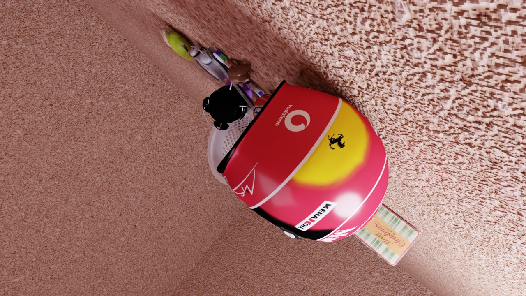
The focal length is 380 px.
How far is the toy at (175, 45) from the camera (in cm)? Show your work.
Edges: (160, 28), (193, 59)
Physical size ≈ 11.9 cm
Size in pixels = √((193 − 160)² + (59 − 28)²) = 45 px
Distance from the camera = focal length × physical size ÷ size in pixels = 380 × 11.9 ÷ 45 = 100.5 cm
